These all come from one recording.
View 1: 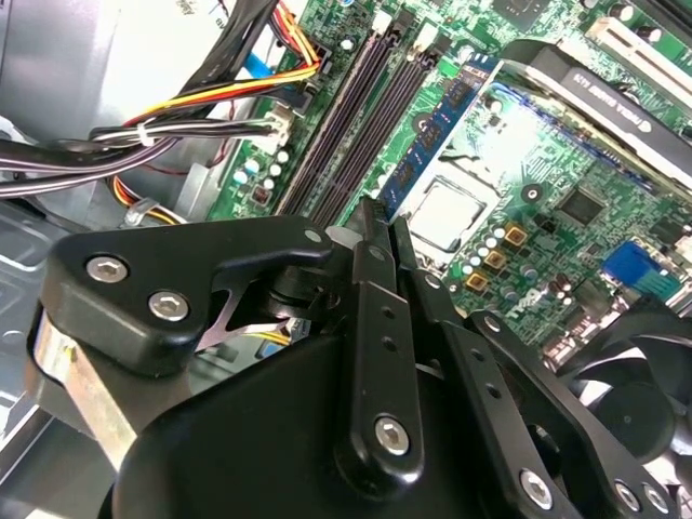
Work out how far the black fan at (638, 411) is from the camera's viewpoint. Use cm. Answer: 18.9
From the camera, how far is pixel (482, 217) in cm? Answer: 24.7
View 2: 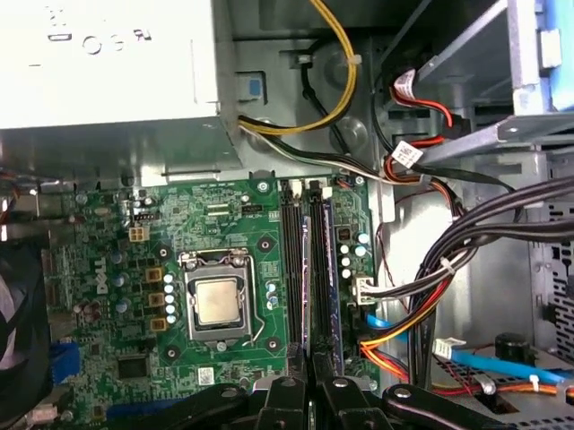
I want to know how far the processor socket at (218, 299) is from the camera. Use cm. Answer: 25.9
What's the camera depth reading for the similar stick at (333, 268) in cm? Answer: 24.7
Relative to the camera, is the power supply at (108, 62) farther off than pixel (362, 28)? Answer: no
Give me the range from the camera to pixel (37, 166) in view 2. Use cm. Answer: 19.2
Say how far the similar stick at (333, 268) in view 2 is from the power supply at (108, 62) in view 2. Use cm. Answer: 18.0
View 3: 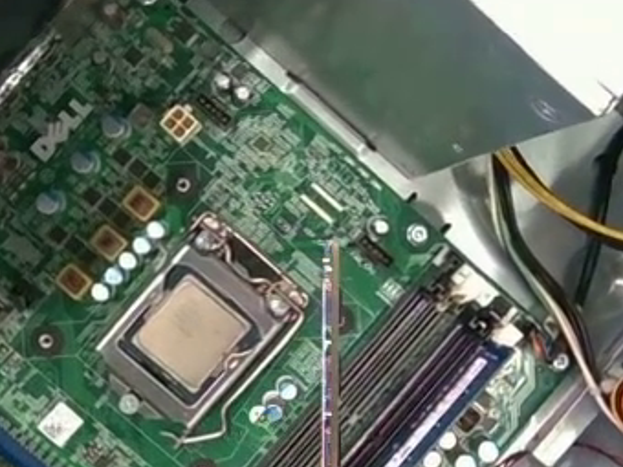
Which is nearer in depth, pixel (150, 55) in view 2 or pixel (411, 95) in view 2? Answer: pixel (150, 55) in view 2
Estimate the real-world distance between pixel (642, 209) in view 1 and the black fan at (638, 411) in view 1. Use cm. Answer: 11.9
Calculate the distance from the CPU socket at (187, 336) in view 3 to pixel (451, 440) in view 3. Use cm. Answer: 10.2
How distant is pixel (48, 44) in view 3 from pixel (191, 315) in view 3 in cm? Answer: 11.1
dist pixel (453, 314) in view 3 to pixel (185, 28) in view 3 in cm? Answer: 14.2
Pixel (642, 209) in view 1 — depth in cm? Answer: 24.5
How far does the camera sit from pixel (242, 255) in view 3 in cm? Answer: 26.4
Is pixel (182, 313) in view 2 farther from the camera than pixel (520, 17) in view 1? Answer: yes
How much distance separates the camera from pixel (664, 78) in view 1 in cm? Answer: 20.0
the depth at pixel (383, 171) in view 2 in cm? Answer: 25.4
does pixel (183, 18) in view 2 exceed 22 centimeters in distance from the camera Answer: no
